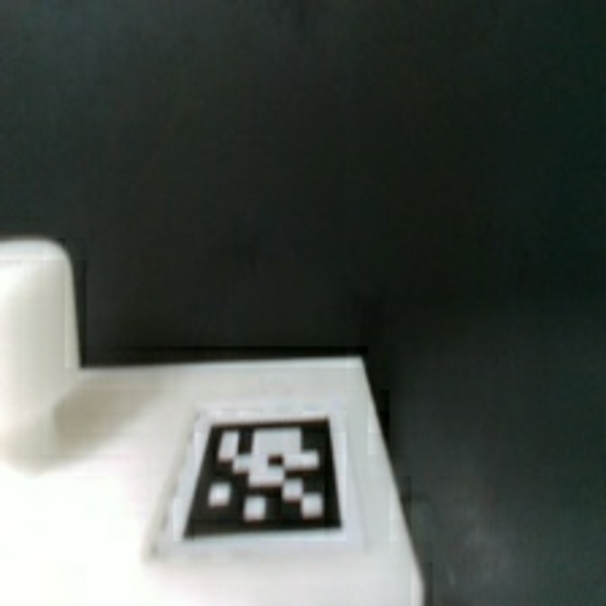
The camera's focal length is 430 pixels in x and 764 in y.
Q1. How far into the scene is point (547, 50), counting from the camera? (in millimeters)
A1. 85 millimeters from the camera.

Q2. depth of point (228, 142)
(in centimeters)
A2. Around 8.6 centimeters.

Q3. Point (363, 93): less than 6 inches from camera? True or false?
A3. True

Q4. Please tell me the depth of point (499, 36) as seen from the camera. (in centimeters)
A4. Its depth is about 8.5 centimeters.

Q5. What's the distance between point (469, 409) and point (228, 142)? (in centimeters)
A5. roughly 6.1 centimeters

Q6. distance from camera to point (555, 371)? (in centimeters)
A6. It's about 9.4 centimeters away.

